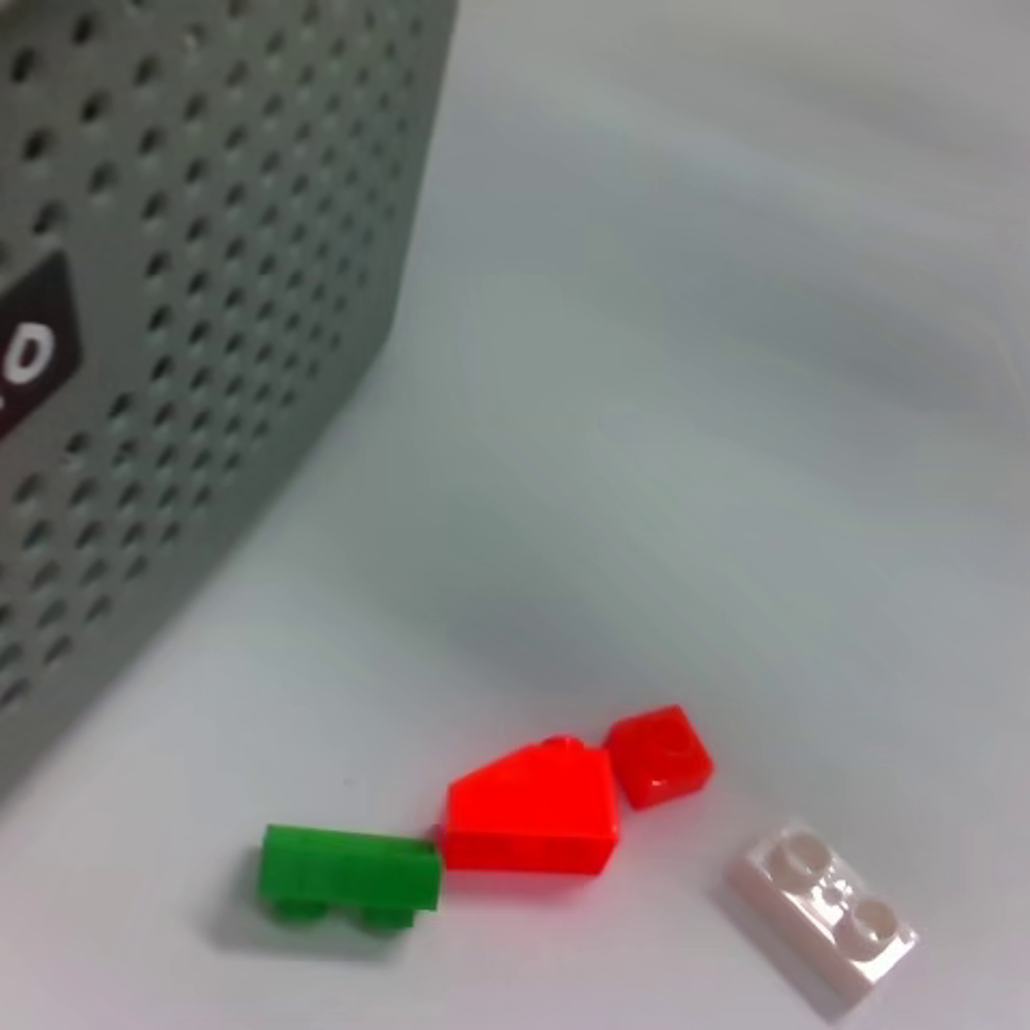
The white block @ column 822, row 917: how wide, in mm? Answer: 18
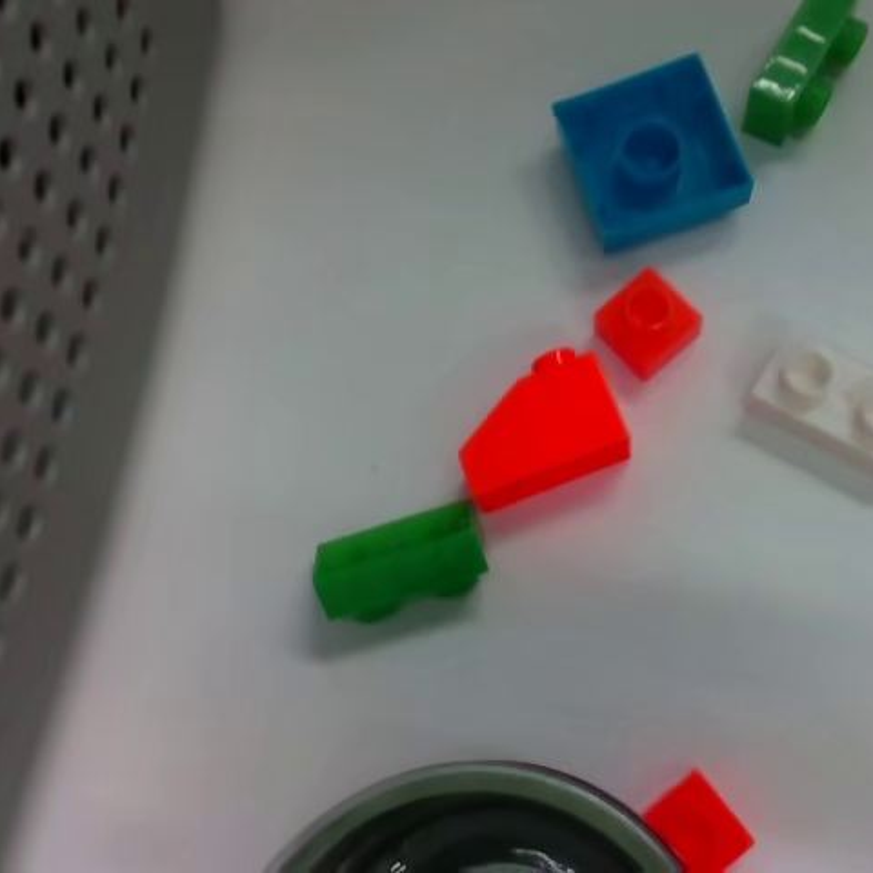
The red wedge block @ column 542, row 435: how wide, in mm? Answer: 22
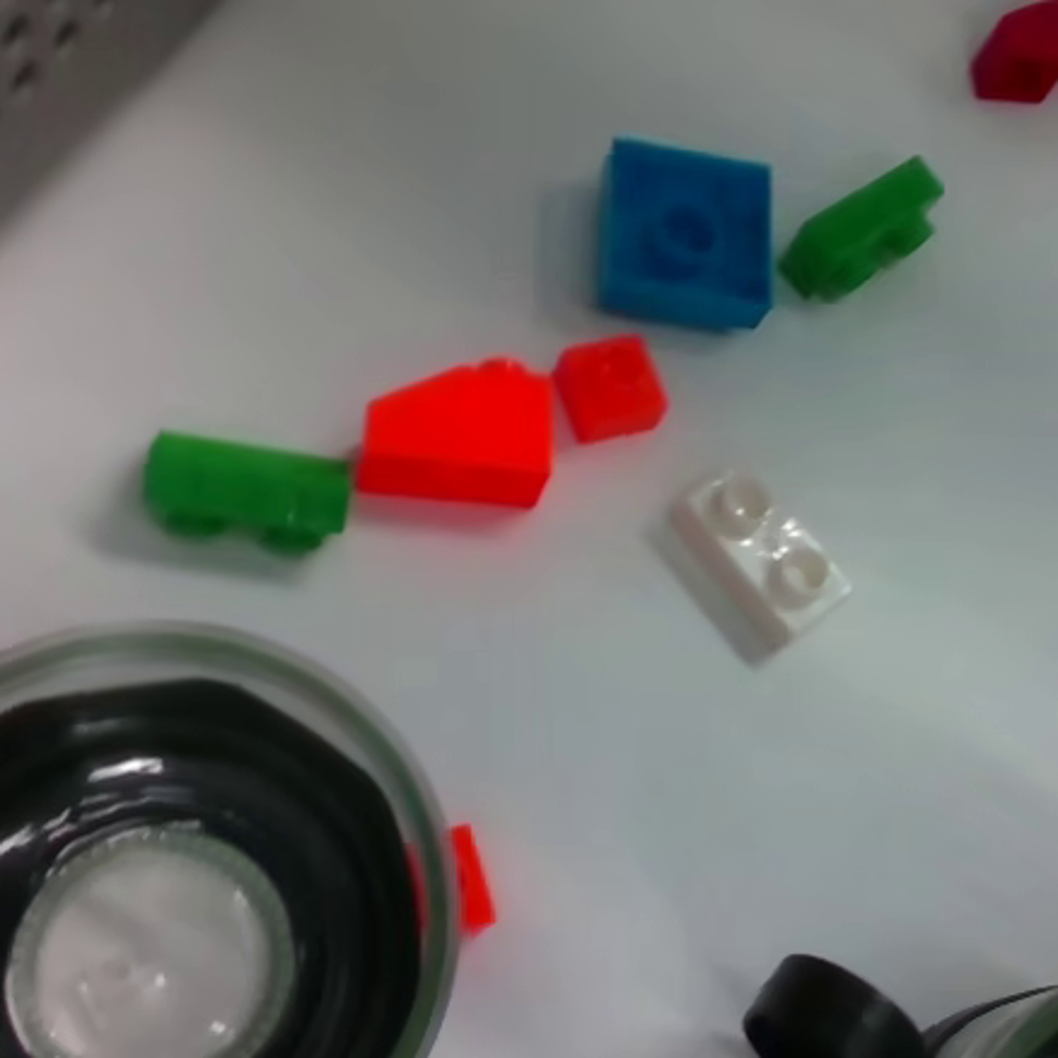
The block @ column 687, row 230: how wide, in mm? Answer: 33
